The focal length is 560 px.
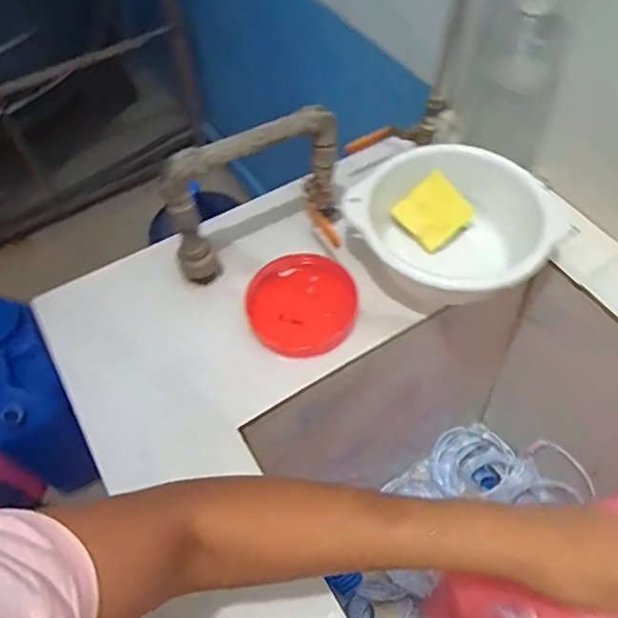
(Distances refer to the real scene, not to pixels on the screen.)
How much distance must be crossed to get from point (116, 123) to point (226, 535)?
1.77 meters

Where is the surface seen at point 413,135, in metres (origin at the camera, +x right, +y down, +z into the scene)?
(0.131, -0.217, 0.696)

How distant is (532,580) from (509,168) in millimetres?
438

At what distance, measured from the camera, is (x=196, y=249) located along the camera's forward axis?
618mm

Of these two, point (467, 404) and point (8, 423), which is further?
point (8, 423)

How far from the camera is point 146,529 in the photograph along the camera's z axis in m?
0.31

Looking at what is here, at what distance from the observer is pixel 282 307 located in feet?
2.05

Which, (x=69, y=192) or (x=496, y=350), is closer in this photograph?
(x=496, y=350)

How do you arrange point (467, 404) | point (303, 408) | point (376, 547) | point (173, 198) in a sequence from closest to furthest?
1. point (376, 547)
2. point (173, 198)
3. point (303, 408)
4. point (467, 404)

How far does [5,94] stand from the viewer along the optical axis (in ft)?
4.72

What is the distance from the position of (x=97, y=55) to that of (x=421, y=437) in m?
1.32

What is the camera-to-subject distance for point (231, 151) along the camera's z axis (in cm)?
54.0

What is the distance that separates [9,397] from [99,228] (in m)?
0.89

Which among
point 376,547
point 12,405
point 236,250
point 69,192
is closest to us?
point 376,547

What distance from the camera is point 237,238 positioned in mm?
696

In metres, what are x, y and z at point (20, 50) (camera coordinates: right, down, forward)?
(-0.800, -0.718, 1.553)

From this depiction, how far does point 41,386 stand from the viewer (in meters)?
1.06

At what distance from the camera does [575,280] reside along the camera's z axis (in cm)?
64.6

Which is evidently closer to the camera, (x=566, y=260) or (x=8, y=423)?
(x=566, y=260)

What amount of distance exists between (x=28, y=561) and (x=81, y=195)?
67.54 inches

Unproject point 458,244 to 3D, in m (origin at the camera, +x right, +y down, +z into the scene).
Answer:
(0.177, -0.077, 0.659)

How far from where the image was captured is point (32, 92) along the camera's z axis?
1.50 m

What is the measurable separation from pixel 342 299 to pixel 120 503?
370 millimetres
